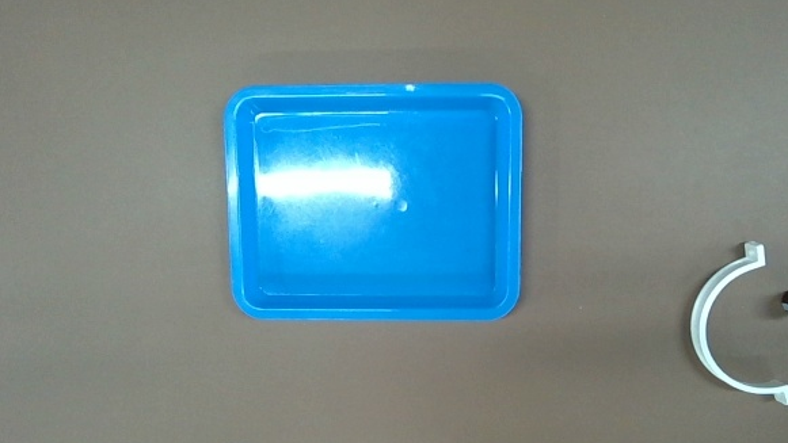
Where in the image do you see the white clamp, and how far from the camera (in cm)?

(700, 329), 61 centimeters

